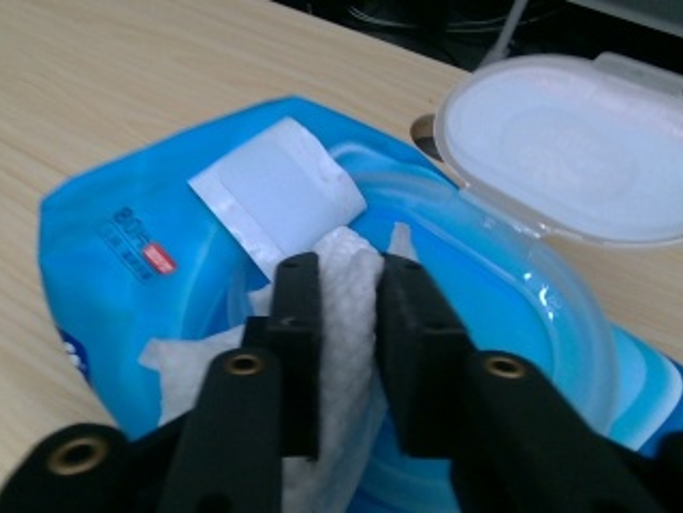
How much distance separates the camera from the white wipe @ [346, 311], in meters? 0.091 meters
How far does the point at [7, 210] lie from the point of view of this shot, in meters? 0.200 meters
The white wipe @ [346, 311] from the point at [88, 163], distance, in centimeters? 19.6 centimeters
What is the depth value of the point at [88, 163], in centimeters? 22.6 centimeters
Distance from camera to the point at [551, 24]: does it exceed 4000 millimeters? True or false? false
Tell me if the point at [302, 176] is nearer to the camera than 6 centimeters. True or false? false
